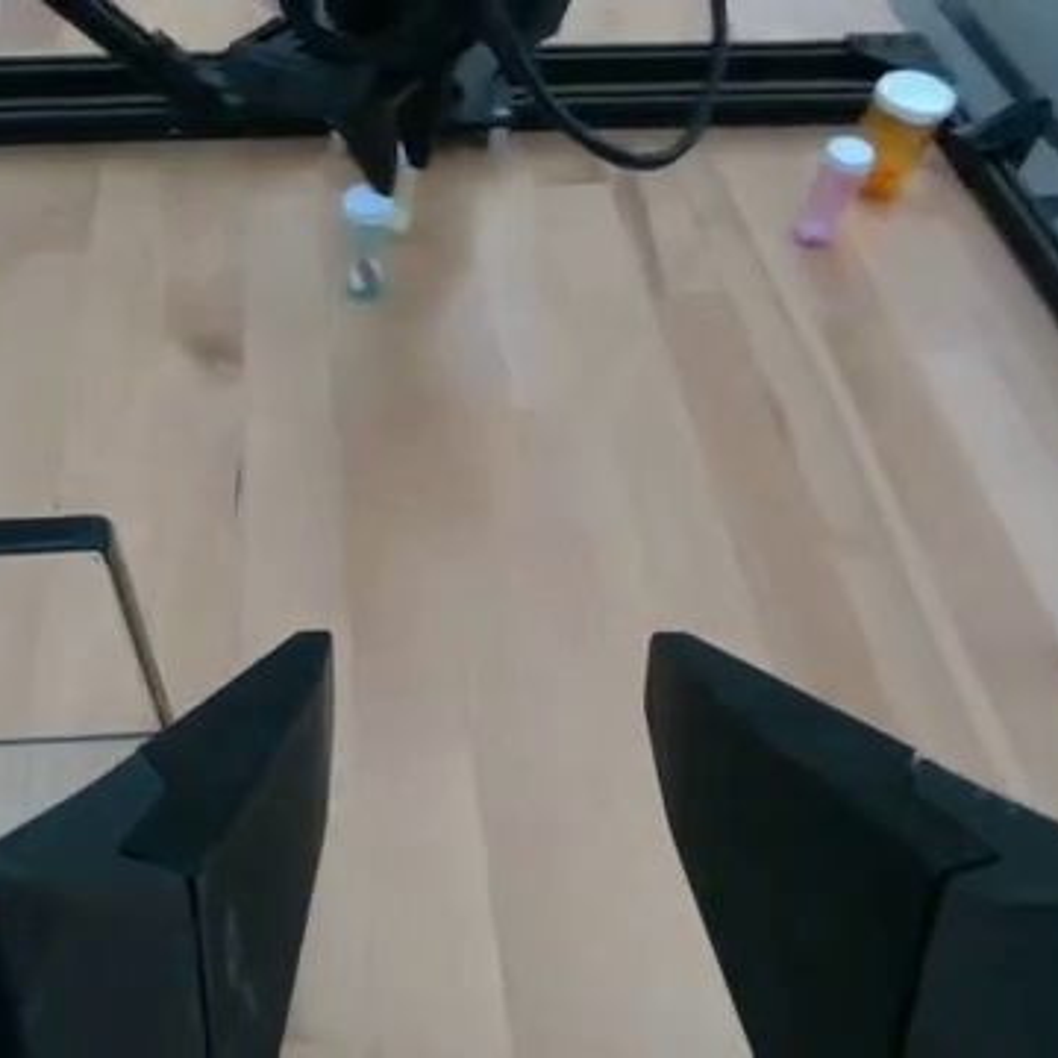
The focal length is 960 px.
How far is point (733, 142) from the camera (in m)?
0.655
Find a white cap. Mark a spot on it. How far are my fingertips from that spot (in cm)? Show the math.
Where the fingertips would meet: at (486, 685), depth ≈ 10.9 cm
White cap: at (912, 92), depth ≈ 57.8 cm
Forward = object depth − fingertip depth = 57.8 − 10.9 = 46.9 cm
Right of the fingertips ≈ 30.6 cm
Down from the fingertips ≈ -28.1 cm
Straight-line distance = √(forward² + right² + down²) = √(46.9² + 30.6² + (-28.1)²) = 62.7 cm
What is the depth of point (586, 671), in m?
0.428
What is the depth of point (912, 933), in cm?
6.2
